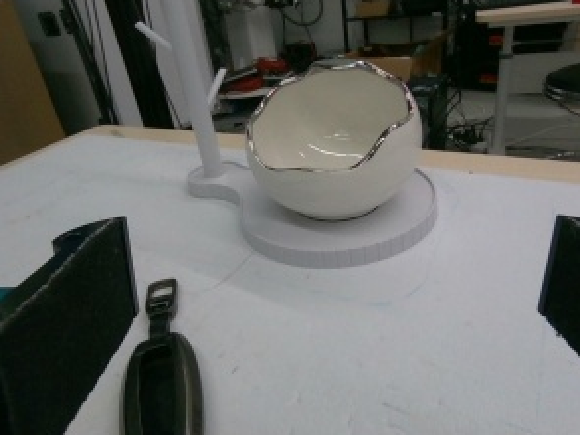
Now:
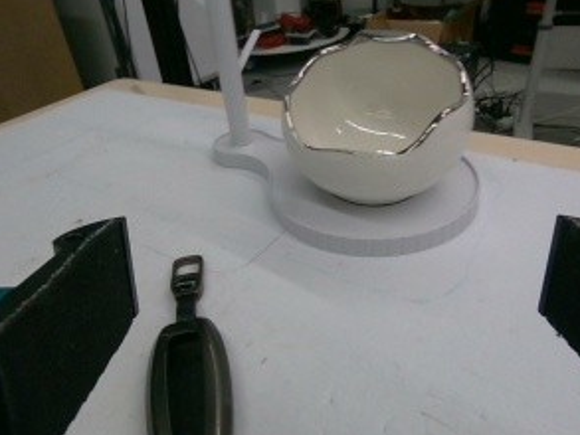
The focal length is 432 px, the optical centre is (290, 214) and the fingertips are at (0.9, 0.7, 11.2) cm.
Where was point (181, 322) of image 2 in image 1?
[155, 338]
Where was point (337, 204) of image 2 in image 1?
[303, 222]
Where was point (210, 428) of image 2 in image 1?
[181, 431]
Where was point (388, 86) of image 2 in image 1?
[344, 110]
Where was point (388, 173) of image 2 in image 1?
[345, 187]
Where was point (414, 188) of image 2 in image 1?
[373, 201]
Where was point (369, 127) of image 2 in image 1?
[330, 150]
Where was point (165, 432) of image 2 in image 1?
out of view
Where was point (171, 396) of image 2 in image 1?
[143, 407]
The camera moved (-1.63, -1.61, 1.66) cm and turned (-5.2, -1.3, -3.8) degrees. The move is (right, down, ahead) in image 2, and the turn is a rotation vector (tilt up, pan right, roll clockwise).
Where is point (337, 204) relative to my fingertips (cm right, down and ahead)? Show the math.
In image 1: (303, 222)
Lens distortion: small
With the camera's turn undone = (303, 222) rotated by (5.2, 1.3, 3.8) degrees = (314, 184)
Parallax in x = 314 − 337 = -23 px
Pixels from centre = 314 − 290 = 24 px
Depth = (focal length × move right − pixels from centre × move ahead) / parallax = (432 × (-1.63) − 24 × 1.66) / (-23) = (-704.16 − 39.84) / (-23) = -744 / (-23) = 32.3 cm
Right of the camera = (x − centre x) × depth / focal length = (337 − 290) × 32.3 / 432 = 3.5 cm
Down from the camera = (y − centre y) × depth / focal length = (204 − 214) × 32.3 / 432 = -0.7 cm
From the fingertips = (right, down, depth) − fingertips = (3.5, -0.7, 32.3) − (0.9, 0.7, 11.2) = (2.6, -1.4, 21.1) cm
Would the fingertips close on that exact spot? no
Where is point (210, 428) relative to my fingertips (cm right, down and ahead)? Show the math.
In image 1: (181, 431)
Lens distortion: small
With the camera's turn undone = (181, 431) rotated by (5.2, 1.3, 3.8) degrees = (183, 376)
Parallax in y = 376 − 428 = -52 px
Pixels from centre = 376 − 214 = 162 px
Depth = (focal length × move down − pixels from centre × move ahead) / parallax = (432 × (-1.61) − 162 × 1.66) / (-52) = (-695.52 − 268.92) / (-52) = -964.44 / (-52) = 18.5 cm
Right of the camera = (x − centre x) × depth / focal length = (210 − 290) × 18.5 / 432 = -3.4 cm
Down from the camera = (y − centre y) × depth / focal length = (428 − 214) × 18.5 / 432 = 9.2 cm
From the fingertips = (right, down, depth) − fingertips = (-3.4, 9.2, 18.5) − (0.9, 0.7, 11.2) = (-4.3, 8.5, 7.3) cm
Would the fingertips close on that exact spot? no
